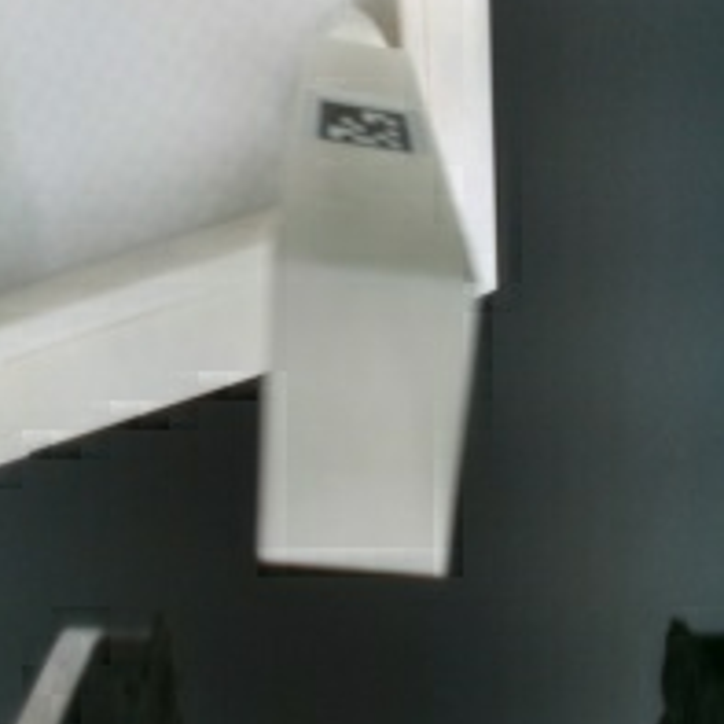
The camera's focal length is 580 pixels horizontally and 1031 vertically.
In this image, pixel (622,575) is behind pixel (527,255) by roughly 46 mm.
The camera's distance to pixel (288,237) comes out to 87 mm.
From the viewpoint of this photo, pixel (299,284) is 83 mm away.
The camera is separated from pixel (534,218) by 238 mm.
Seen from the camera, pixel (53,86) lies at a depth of 207 mm.
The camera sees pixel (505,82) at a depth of 224 mm.
